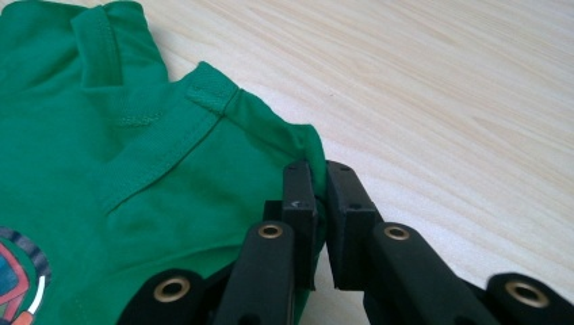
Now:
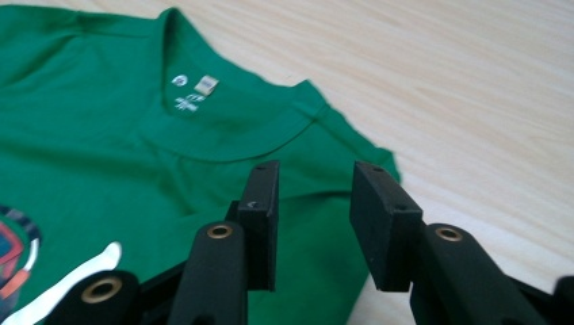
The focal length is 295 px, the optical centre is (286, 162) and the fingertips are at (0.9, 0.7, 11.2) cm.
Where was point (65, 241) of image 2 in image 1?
[74, 282]
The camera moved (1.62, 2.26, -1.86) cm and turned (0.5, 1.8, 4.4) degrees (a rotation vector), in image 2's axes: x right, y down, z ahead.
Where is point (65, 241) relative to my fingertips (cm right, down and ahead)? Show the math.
Same point in image 1: (74, 282)
Lens distortion: small
Corrected for the turn = (74, 282) rotated by (-0.5, -1.8, -4.4) degrees = (69, 305)
Parallax in y = 305 - 241 = 64 px
Pixels from centre = 305 - 162 = 143 px
Depth = (focal length × move down - pixels from centre × move ahead) / parallax = (295 × 2.26 - 143 × (-1.86)) / 64 = (666.7 - (-265.98)) / 64 = 932.68 / 64 = 14.6 cm
Right of the camera ≈ -11.1 cm
Down from the camera ≈ 4.0 cm
From the fingertips = (right, down, depth) - fingertips = (-11.1, 4.0, 14.6) - (0.9, 0.7, 11.2) = (-12.0, 3.3, 3.4) cm
Between the fingers? no
